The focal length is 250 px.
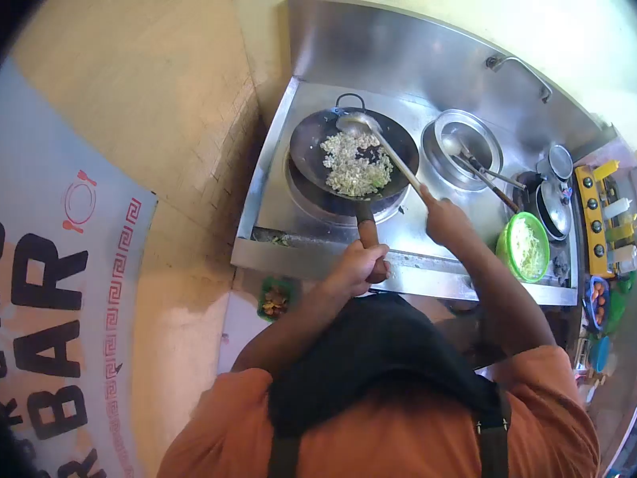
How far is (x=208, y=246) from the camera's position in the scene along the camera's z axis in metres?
0.96

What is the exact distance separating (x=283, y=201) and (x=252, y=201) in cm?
9.4

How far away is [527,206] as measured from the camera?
67.5 cm

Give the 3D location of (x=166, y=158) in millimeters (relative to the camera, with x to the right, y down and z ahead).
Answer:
(-432, -224, 571)

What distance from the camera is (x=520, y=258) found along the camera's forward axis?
60.1cm

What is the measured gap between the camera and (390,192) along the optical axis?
0.65 m

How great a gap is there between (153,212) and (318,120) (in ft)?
1.80

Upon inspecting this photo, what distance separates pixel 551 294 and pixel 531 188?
0.42 metres

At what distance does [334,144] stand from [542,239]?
0.79 meters

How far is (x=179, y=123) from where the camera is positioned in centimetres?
57.8

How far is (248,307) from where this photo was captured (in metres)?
1.32

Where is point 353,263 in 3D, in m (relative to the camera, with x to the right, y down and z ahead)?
(0.056, 0.040, 0.394)

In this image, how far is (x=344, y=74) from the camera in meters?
0.83

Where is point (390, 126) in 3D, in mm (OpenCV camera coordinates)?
(214, -345, 670)

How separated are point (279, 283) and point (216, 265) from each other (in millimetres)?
324

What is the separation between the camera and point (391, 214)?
28.72 inches

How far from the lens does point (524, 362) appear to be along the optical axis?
197 millimetres

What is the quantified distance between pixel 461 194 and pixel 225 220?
99.9cm
